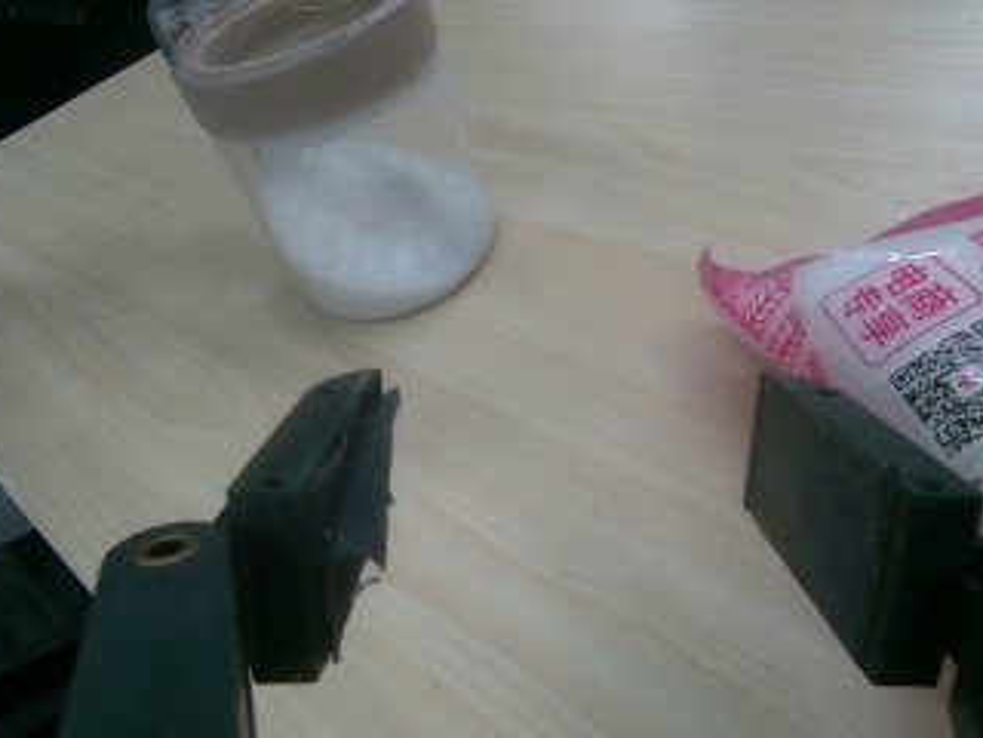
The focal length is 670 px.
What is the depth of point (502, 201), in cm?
27.8
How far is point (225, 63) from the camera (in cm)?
20.6
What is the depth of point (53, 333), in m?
0.30
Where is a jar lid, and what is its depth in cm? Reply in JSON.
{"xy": [284, 63], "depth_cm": 17.5}
